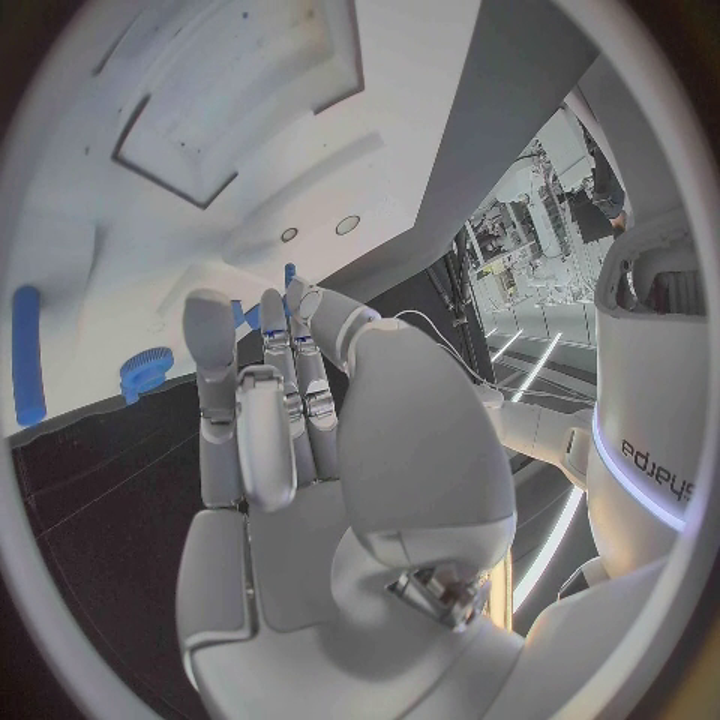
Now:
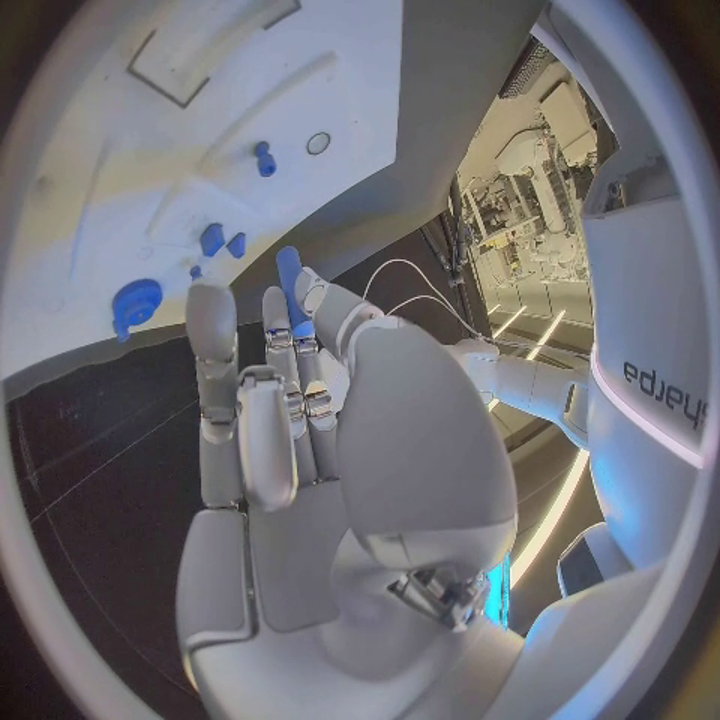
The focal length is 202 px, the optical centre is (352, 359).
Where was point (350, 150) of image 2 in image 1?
[375, 223]
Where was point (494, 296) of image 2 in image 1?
[491, 320]
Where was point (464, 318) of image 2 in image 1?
[468, 362]
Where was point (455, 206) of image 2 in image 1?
[459, 248]
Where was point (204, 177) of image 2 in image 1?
[225, 263]
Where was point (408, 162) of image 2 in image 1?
[425, 223]
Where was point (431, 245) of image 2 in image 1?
[435, 285]
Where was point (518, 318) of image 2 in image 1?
[515, 342]
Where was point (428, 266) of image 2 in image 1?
[432, 306]
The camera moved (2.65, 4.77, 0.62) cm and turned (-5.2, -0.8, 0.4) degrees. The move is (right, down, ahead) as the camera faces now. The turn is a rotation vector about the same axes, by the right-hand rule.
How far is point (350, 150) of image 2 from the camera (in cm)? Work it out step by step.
Match in image 1: (375, 223)
Lens distortion: too large to triangulate
Depth ≈ 16.5 cm
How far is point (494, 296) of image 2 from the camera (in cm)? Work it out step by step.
Match in image 1: (491, 320)
Lens distortion: too large to triangulate
Depth ≈ 367.6 cm
